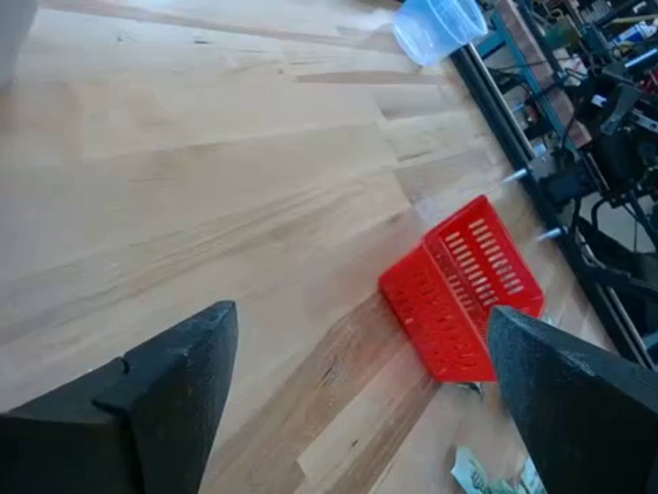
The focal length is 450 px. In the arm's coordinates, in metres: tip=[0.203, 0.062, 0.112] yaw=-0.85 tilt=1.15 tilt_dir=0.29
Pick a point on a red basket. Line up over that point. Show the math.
Red basket: pixel (461, 275)
Going straight down, the gripper lands at: (150, 426)
Gap right in the picture ~ 0.253 m
Gap up in the picture ~ 0.179 m
Picture right, in the arm's axes = (cos(yaw), sin(yaw)) = (cos(-0.85), sin(-0.85)) = (0.660, -0.751)
Picture up, in the arm's axes = (-sin(yaw), cos(yaw)) = (0.751, 0.660)
Move = gap right * picture right + gap up * picture up = 0.253 * (0.660, -0.751) + 0.179 * (0.751, 0.660) = (0.301, -0.072) m
Goal = tip + move = (0.203, 0.062) + (0.301, -0.072) = (0.504, -0.010) m
Length of the move = sqrt(0.301**2 + (-0.072)**2) = 0.309 m
Already lined up (within 0.02 m)? 0.309 >= 0.02, so no
